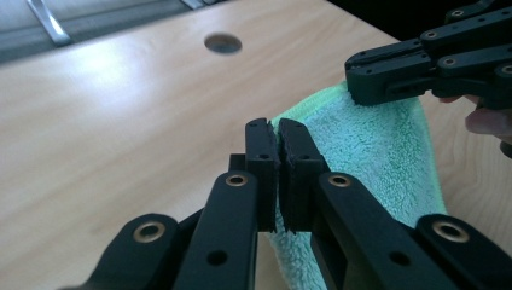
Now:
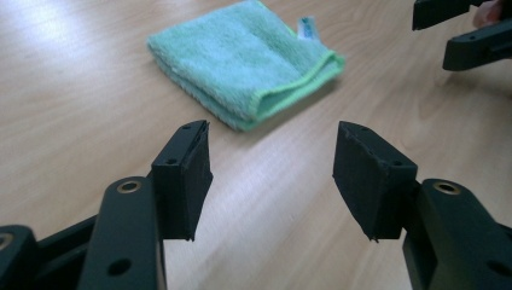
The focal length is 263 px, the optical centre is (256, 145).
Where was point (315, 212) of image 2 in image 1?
out of view
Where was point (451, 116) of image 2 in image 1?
out of view
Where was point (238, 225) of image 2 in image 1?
out of view
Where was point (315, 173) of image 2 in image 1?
out of view
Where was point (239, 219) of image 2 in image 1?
out of view
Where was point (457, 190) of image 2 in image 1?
on the gripper
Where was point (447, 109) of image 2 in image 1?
out of view
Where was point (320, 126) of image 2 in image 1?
out of view
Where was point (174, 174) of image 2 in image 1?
on the gripper
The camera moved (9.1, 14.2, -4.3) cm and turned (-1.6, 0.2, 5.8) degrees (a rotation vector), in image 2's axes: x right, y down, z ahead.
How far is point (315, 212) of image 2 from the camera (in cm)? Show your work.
Match in image 1: out of view, so can't triangulate
Estimated depth ~ 16.6 cm
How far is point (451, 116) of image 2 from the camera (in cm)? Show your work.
Match in image 1: out of view, so can't triangulate
Estimated depth ~ 23.0 cm
